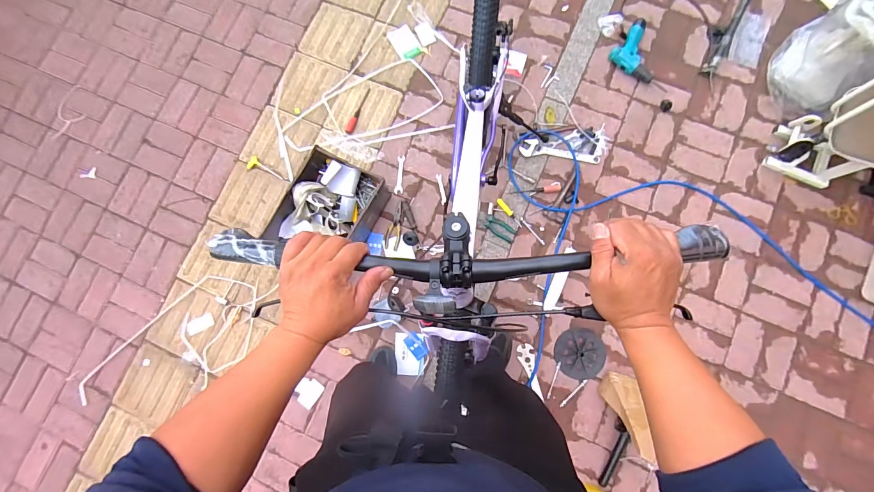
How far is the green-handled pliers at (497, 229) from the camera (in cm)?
136.1
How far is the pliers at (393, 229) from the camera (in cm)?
137.9
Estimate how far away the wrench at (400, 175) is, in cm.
141.9
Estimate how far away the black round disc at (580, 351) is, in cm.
126.6
